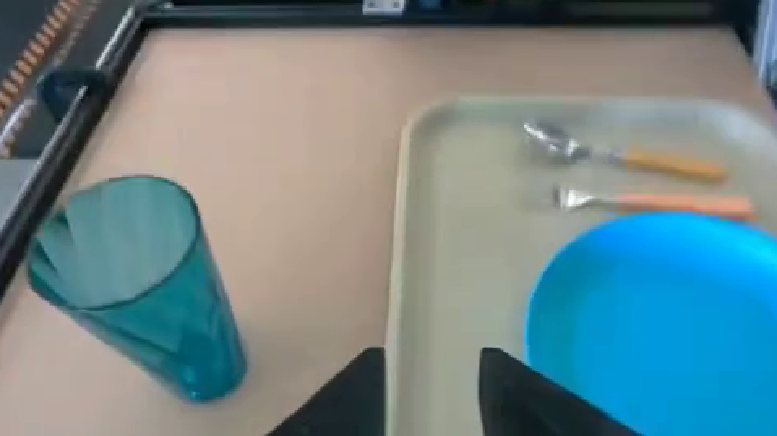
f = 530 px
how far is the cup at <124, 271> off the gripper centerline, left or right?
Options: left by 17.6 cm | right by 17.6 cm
left by 17.6 cm
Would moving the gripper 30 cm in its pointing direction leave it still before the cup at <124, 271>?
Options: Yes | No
No
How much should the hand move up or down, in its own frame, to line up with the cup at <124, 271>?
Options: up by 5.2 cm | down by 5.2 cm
down by 5.2 cm
